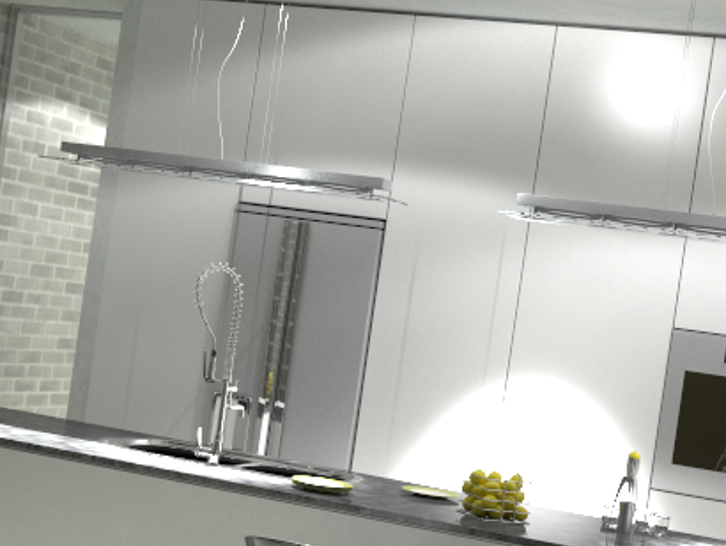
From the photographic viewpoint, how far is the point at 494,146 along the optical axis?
709cm

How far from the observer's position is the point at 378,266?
725 cm

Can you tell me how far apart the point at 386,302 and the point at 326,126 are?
0.88m

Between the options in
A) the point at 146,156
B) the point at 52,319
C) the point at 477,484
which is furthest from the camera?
the point at 52,319

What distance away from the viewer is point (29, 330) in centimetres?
863

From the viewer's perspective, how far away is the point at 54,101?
8661mm

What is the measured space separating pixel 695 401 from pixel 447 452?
1.14 meters

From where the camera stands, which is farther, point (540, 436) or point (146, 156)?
point (540, 436)

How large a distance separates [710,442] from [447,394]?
1195mm

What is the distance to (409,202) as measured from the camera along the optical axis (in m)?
7.21

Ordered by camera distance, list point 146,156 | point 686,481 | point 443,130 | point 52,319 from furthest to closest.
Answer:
point 52,319
point 443,130
point 686,481
point 146,156

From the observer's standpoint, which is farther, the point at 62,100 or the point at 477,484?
the point at 62,100

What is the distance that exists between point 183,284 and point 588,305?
1.99 meters

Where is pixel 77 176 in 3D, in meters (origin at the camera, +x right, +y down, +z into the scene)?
(-1.56, -0.52, 8.58)

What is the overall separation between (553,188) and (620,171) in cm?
31

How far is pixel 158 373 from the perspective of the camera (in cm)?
761

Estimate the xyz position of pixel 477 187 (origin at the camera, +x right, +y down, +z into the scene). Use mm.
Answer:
(516, -387, 7100)

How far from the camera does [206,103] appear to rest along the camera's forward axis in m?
7.61

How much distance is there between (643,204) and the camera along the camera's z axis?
22.4 ft

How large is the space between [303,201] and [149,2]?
1.30 metres

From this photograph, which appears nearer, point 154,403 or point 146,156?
point 146,156

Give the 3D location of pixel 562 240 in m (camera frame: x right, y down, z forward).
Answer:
(0.88, -0.14, 6.95)

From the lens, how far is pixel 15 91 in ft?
28.7
